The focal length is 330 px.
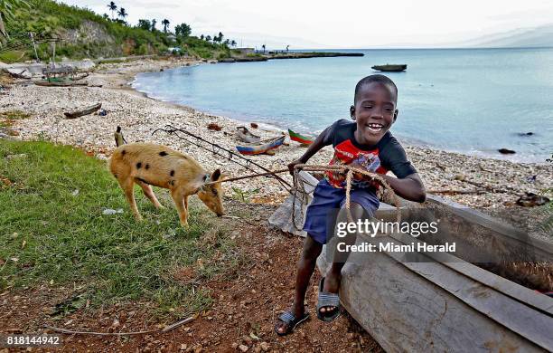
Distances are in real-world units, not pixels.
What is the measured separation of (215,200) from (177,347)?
2417 mm

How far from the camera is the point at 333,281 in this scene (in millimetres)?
2740

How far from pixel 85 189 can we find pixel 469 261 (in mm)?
6681

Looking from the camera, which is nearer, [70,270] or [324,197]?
[324,197]

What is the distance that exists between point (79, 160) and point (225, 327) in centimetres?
703

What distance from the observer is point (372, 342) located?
3.12 meters

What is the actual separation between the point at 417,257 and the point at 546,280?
4.98 ft

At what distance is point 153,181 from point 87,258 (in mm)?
1467

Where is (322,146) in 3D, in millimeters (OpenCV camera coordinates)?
(434, -288, 3139)

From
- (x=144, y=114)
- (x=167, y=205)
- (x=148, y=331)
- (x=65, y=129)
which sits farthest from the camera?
(x=144, y=114)

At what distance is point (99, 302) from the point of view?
3803 millimetres

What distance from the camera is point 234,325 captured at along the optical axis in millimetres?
3529

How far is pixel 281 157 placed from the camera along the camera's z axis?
14312 millimetres

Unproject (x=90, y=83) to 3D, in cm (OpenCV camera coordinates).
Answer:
(-2042, -1018, 3625)

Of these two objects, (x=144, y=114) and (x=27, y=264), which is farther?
(x=144, y=114)

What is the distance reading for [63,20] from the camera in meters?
52.5

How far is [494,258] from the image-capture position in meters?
3.56

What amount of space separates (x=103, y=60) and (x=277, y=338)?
69728mm

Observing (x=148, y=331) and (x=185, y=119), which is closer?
(x=148, y=331)

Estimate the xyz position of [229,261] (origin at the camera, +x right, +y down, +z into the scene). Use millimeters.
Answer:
(-656, 1168, 4559)

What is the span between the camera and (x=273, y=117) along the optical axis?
28.7 meters

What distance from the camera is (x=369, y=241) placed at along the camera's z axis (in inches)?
118

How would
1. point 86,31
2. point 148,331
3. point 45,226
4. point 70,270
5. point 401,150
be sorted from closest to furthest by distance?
1. point 401,150
2. point 148,331
3. point 70,270
4. point 45,226
5. point 86,31
